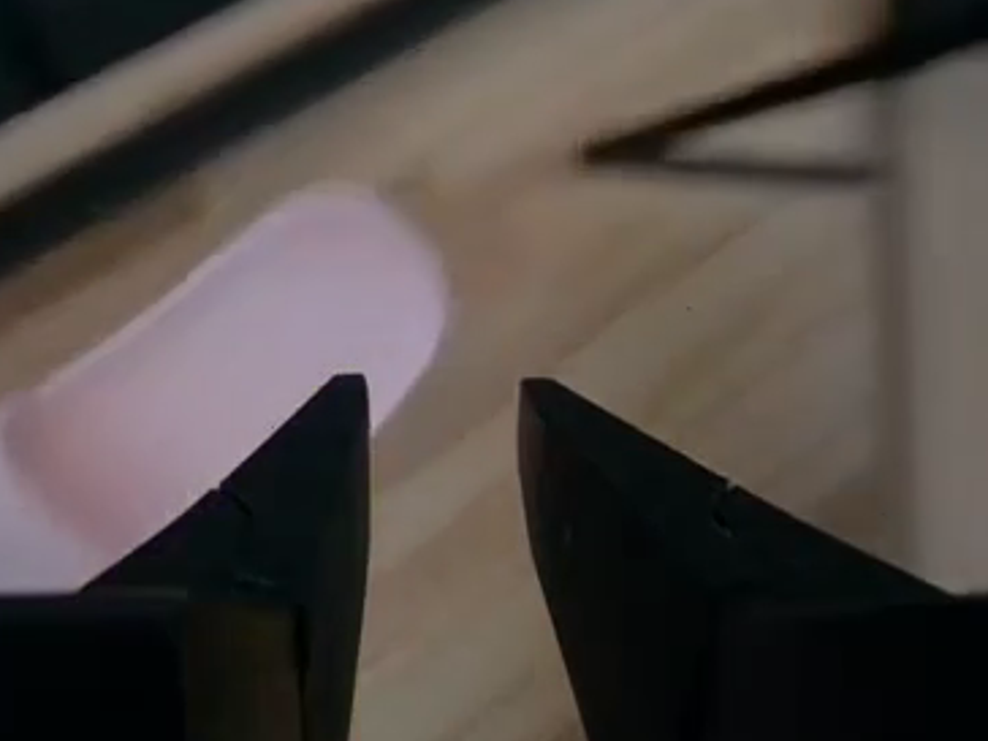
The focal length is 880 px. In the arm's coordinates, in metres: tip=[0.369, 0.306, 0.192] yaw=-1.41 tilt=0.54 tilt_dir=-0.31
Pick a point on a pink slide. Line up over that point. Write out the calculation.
Pink slide: pixel (310, 305)
Spot straight below the gripper: (254, 406)
Error right in the picture ≈ 0.017 m
Error up in the picture ≈ 0.033 m
Picture right, in the arm's axes = (cos(yaw), sin(yaw)) = (cos(-1.41), sin(-1.41)) = (0.160, -0.987)
Picture up, in the arm's axes = (-sin(yaw), cos(yaw)) = (0.987, 0.160)
Move = error right * picture right + error up * picture up = 0.017 * (0.160, -0.987) + 0.033 * (0.987, 0.160) = (0.035, -0.011) m
Target = tip + move = (0.369, 0.306) + (0.035, -0.011) = (0.404, 0.295) m
Distance to move = sqrt(0.035^2 + (-0.011)^2) = 0.037 m
Lined up before the move (within 0.02 m)? 0.037 >= 0.02, so no
